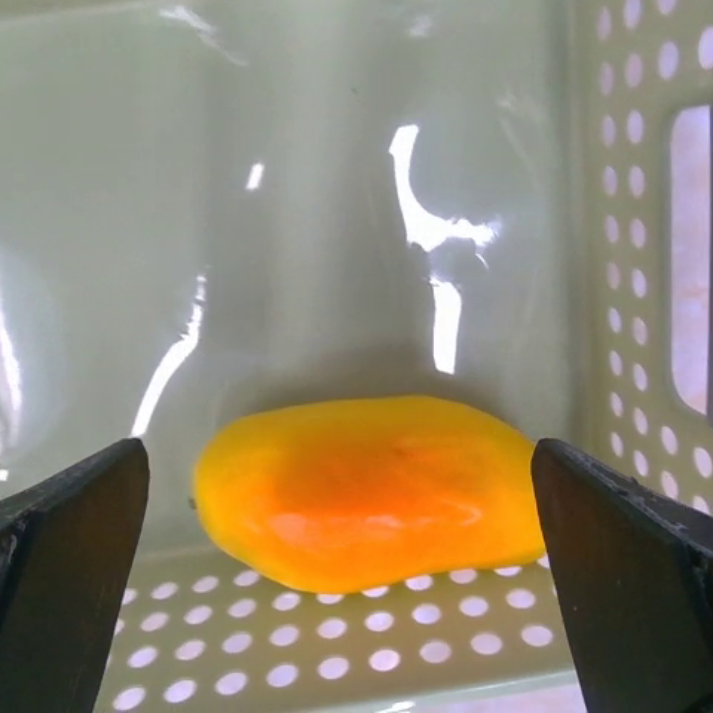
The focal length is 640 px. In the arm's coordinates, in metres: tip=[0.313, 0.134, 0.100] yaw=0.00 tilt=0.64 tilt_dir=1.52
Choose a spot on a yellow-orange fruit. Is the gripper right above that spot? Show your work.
Yellow-orange fruit: at (373, 487)
Going straight down, the gripper lands at: (335, 363)
Error right in the image ≈ 0.010 m
Error up in the image ≈ -0.026 m
Image right, in the arm's axes = (cos(yaw), sin(yaw)) = (cos(0.00), sin(0.00)) = (1.000, 0.000)
Image up, in the arm's axes = (-sin(yaw), cos(yaw)) = (0.000, 1.000)
Move = error right * image right + error up * image up = 0.010 * (1.000, 0.000) + (-0.026) * (0.000, 1.000) = (0.010, -0.026) m
New position = tip + move = (0.313, 0.134) + (0.010, -0.026) = (0.323, 0.108) m
Length of the move = sqrt(0.010^2 + (-0.026)^2) = 0.028 m
Lined up (within 0.02 m)? 0.028 >= 0.02, so no
